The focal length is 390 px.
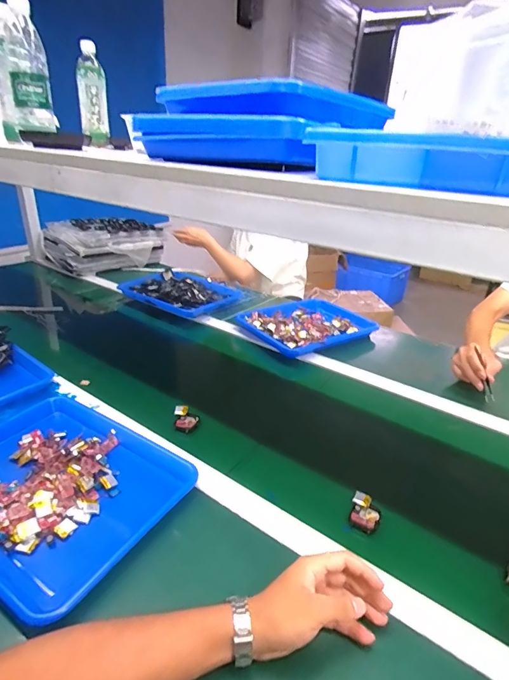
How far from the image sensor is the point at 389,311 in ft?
7.542

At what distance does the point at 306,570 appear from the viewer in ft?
1.268

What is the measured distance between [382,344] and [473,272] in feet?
2.474

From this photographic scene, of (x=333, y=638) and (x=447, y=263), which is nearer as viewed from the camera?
(x=447, y=263)

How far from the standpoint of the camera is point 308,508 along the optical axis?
0.547m

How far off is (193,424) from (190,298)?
0.504m

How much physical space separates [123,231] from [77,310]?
0.329 metres

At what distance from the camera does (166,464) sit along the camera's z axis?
56.6 cm

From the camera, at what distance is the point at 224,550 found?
1.615ft

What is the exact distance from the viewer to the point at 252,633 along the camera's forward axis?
350 millimetres

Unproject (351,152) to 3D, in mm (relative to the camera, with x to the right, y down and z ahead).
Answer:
(87, -168, 351)

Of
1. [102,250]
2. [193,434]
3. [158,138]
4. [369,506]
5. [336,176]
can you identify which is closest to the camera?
[336,176]

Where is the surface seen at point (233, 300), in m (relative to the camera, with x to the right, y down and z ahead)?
(-0.062, -0.114, 1.147)

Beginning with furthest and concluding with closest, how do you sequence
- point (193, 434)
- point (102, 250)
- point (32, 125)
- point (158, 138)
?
point (102, 250)
point (32, 125)
point (193, 434)
point (158, 138)

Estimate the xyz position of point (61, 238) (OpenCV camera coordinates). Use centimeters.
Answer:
(-62.2, -32.6, 126.2)

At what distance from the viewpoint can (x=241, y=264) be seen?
1343 millimetres

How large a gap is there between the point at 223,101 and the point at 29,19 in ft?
1.376

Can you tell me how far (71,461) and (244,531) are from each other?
0.260 metres

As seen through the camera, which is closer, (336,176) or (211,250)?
(336,176)

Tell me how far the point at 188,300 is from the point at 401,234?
832mm

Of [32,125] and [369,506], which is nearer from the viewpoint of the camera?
[369,506]

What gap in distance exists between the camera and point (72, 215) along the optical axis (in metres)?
1.400

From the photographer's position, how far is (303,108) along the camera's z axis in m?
0.486
